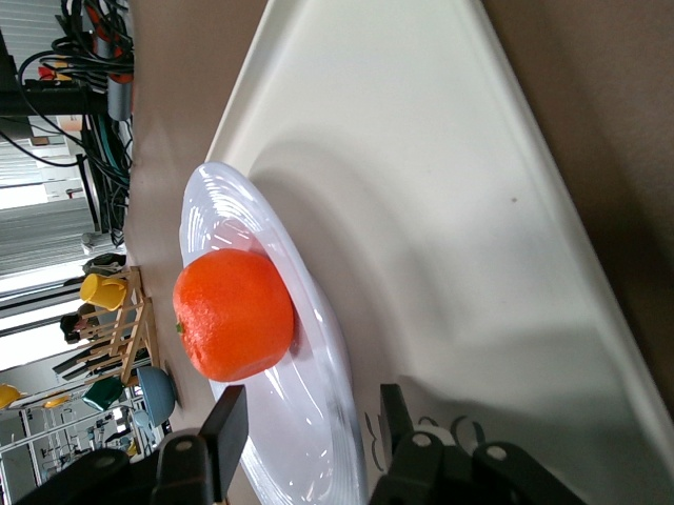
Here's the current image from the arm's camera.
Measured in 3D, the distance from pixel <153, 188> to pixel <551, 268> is 565 mm.
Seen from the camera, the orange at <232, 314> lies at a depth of 204 mm.
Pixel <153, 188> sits 564 mm from the camera.
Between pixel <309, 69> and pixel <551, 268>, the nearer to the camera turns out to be pixel <551, 268>.
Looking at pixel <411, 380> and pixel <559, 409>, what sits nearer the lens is pixel <559, 409>.
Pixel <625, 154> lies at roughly 87 mm from the camera.
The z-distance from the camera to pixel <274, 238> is 159 mm.
